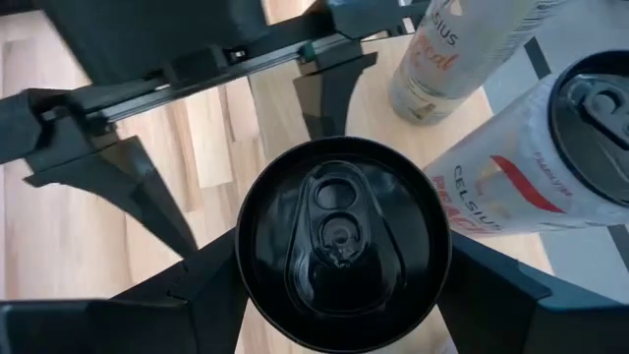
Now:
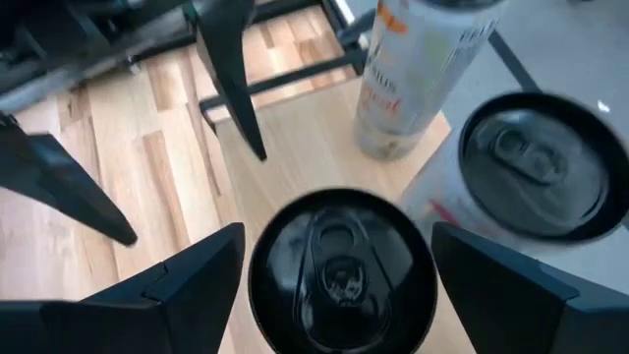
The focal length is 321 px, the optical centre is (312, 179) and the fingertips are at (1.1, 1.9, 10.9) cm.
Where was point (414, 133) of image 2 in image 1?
[456, 98]
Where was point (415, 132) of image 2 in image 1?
[458, 97]
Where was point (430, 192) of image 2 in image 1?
[496, 147]
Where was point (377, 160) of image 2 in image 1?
[409, 124]
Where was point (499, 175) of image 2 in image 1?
[585, 134]
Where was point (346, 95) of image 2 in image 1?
[387, 51]
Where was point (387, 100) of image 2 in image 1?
[441, 55]
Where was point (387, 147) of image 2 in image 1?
[423, 110]
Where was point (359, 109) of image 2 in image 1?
[403, 64]
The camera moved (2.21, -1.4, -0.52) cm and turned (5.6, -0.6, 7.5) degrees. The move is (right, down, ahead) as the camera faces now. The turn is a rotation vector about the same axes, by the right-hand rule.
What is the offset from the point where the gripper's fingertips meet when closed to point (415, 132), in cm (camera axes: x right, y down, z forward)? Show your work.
Same point in image 1: (458, 97)
Lens distortion: small
Corrected for the turn = (458, 97) rotated by (-5.6, 0.6, -7.5) degrees = (449, 111)
Shift in x = 449 − 415 = 34 px
Pixels from centre = 449 − 312 = 137 px
Depth = (focal length × move right − pixels from centre × move ahead) ÷ shift = (321 × 2.21 − 137 × (-0.52)) ÷ 34 = (709.41 − (-71.24)) ÷ 34 = 780.65 ÷ 34 = 23.0 cm
Right of the camera = (x − centre x) × depth ÷ focal length = (415 − 312) × 23.0 ÷ 321 = 7.4 cm
Down from the camera = (y − centre y) × depth ÷ focal length = (132 − 179) × 23.0 ÷ 321 = -3.4 cm
Offset = (right, down, depth) − fingertips = (7.4, -3.4, 23.0) − (1.1, 1.9, 10.9) = (6.3, -5.3, 12.1) cm
Is that point where the fingertips would close? no
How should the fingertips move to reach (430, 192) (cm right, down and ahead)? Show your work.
Same point in image 1: (496, 147)
Lens distortion: small
Corrected for the turn = (496, 147) rotated by (-5.6, 0.6, -7.5) degrees = (495, 154)
Shift in x = 495 − 430 = 65 px
Pixels from centre = 495 − 312 = 183 px
Depth = (focal length × move right − pixels from centre × move ahead) ÷ shift = (321 × 2.21 − 183 × (-0.52)) ÷ 65 = (709.41 − (-95.16)) ÷ 65 = 804.57 ÷ 65 = 12.4 cm
Right of the camera = (x − centre x) × depth ÷ focal length = (430 − 312) × 12.4 ÷ 321 = 4.6 cm
Down from the camera = (y − centre y) × depth ÷ focal length = (192 − 179) × 12.4 ÷ 321 = 0.5 cm
Offset = (right, down, depth) − fingertips = (4.6, 0.5, 12.4) − (1.1, 1.9, 10.9) = (3.5, -1.4, 1.5) cm
Is that point where the fingertips would close? no
